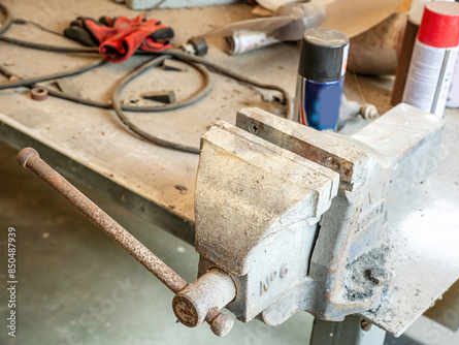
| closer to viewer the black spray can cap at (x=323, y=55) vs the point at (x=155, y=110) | the black spray can cap at (x=323, y=55) |
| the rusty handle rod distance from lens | 91.4 centimetres |
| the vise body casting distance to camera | 89.5 centimetres |
